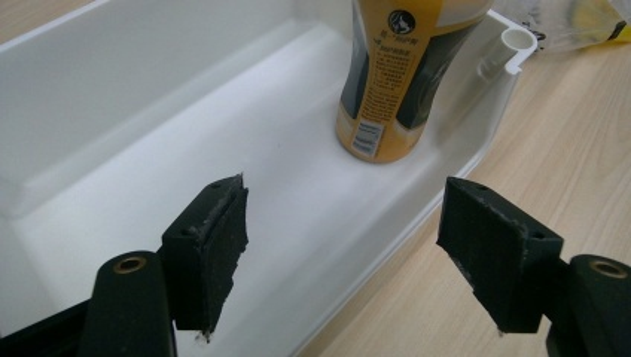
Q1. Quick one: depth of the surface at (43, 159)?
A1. 8.4 in.

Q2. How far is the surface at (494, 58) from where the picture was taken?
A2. 7.1 in from the camera.

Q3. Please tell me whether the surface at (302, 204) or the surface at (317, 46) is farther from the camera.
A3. The surface at (317, 46) is more distant.

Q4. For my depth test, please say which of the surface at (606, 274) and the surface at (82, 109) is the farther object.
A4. My answer is the surface at (82, 109).

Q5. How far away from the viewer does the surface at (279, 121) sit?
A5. Estimated at 9.6 in.

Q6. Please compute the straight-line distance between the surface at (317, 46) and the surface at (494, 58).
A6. It's about 5.7 in.

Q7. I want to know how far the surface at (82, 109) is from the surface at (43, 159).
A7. Approximately 1.7 in.

